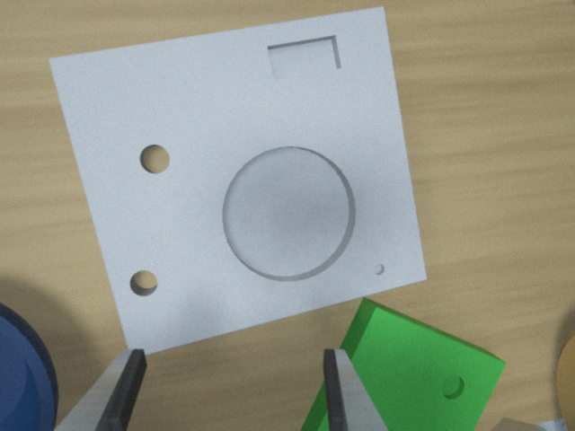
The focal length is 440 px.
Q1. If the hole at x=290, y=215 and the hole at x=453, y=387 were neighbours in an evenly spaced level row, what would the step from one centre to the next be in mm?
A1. 104

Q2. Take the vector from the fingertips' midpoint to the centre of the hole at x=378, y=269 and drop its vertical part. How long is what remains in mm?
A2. 64

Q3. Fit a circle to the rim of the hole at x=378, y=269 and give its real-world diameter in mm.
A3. 5

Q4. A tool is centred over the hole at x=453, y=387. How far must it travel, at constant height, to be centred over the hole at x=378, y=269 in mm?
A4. 63

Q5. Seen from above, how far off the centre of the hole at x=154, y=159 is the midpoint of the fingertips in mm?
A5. 51

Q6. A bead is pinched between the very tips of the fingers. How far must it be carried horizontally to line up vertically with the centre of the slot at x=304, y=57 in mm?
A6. 89

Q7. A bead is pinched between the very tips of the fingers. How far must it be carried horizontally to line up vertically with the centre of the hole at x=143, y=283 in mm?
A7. 29

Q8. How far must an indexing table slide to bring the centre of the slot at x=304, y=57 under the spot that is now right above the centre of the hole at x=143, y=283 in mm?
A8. 104

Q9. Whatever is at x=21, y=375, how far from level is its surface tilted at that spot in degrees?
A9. 0

